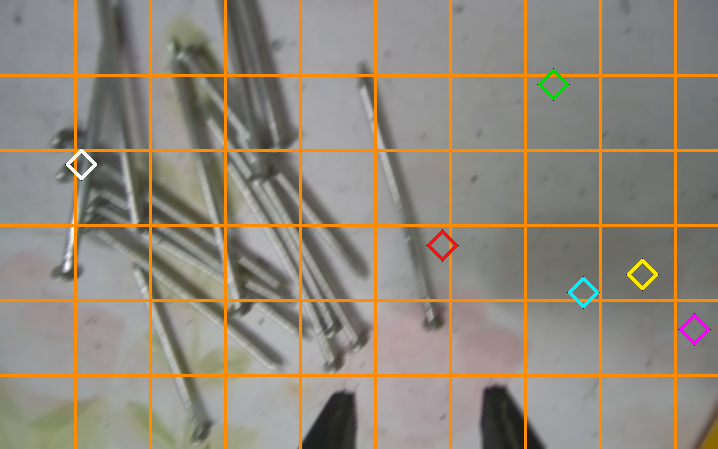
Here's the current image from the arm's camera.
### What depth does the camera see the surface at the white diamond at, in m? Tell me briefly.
The surface at the white diamond sits about 0.120 m away.

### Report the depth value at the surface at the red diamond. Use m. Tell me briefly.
About 0.110 m from the camera.

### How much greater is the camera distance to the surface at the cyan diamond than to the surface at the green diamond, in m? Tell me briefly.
It's 0.021 m farther away.

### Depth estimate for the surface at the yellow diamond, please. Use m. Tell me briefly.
About 0.099 m.

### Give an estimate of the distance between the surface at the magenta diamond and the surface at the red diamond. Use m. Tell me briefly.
About 0.081 m.

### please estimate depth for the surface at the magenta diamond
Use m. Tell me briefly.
0.103 m, roughly.

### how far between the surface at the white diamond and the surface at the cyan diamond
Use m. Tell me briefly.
About 0.150 m, straight-line.

